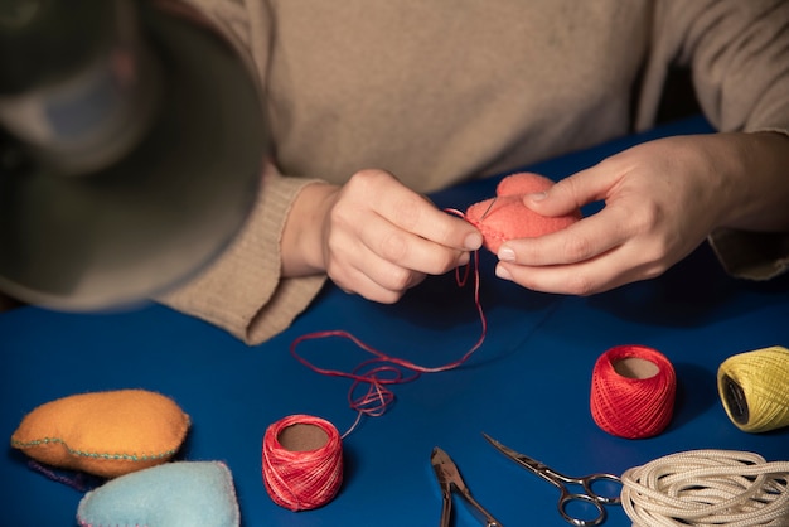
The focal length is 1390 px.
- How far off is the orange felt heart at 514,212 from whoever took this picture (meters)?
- 0.802 m.
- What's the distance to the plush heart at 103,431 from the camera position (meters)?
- 0.759 m.
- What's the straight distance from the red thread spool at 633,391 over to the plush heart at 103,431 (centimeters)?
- 29.0 cm.
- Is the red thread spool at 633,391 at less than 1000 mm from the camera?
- Yes.
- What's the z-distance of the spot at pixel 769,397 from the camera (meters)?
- 0.763 m.
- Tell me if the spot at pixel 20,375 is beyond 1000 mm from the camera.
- No.
